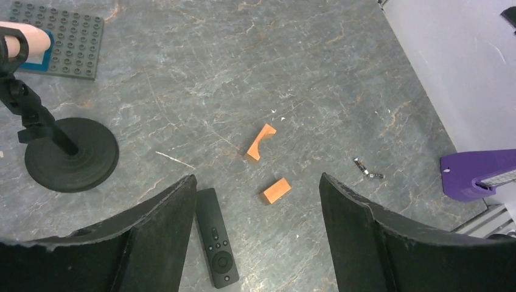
Report the distance the remote control located at (216, 246) lies ahead of the fingertips along the gripper's heading. Give it in inches. Leave out the unit.
Answer:
2.4
Give the lateral move that would center the gripper on the remote control located at (216, 246). Give it in inches.
Answer:
left: 2.7
